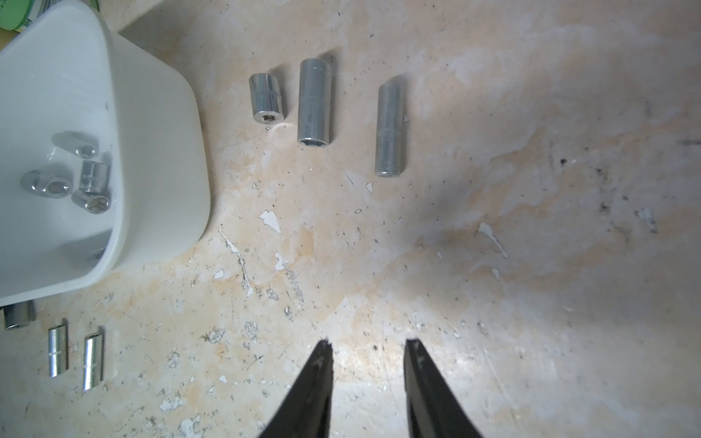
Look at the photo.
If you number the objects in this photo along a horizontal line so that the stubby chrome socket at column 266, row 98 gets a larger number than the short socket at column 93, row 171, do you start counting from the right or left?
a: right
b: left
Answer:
b: left
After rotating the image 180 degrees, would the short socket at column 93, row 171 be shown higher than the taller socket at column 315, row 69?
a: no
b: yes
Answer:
b: yes
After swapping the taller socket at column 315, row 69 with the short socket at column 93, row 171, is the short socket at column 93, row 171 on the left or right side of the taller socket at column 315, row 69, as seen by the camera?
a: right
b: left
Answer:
a: right
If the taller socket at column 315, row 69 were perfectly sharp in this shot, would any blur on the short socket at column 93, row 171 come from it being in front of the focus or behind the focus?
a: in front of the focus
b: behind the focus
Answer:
b: behind the focus
